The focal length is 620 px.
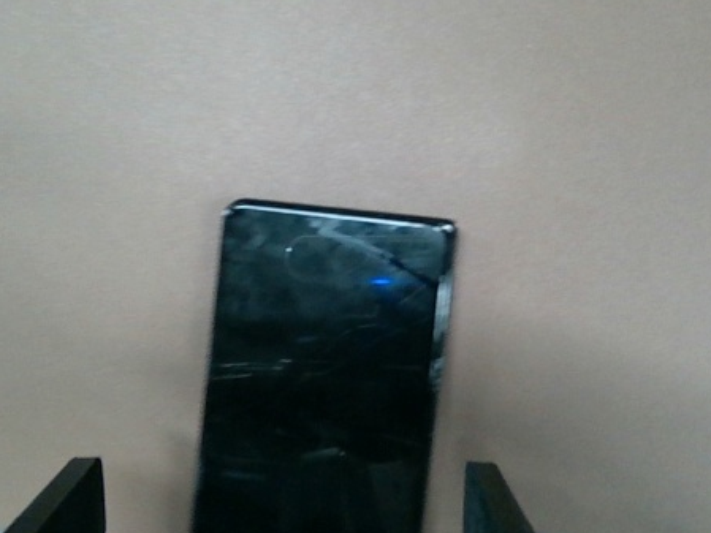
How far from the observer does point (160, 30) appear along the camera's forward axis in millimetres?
195

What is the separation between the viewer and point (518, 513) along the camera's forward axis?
0.12 metres

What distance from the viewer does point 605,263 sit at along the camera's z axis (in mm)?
191

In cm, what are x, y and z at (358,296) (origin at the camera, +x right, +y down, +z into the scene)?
(0.1, 0.9, 18.6)

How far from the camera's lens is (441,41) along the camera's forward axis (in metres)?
0.19

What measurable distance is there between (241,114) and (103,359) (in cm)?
9.3

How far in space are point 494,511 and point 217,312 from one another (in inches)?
4.04

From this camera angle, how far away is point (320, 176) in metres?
0.19

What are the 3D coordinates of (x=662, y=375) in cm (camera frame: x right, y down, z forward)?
(9.4, 3.3, 19.1)

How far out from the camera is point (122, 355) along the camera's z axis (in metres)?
0.20

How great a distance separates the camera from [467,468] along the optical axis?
144 millimetres

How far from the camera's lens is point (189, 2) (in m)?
0.19

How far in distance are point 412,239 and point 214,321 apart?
0.217 ft

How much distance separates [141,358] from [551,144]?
0.15 m

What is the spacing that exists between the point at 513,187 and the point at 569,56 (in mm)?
43

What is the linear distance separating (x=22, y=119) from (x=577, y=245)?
0.607 ft

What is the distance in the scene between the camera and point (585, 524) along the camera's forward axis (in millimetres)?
194

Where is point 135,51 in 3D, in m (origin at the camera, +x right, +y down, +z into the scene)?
(-0.072, -0.071, 0.196)
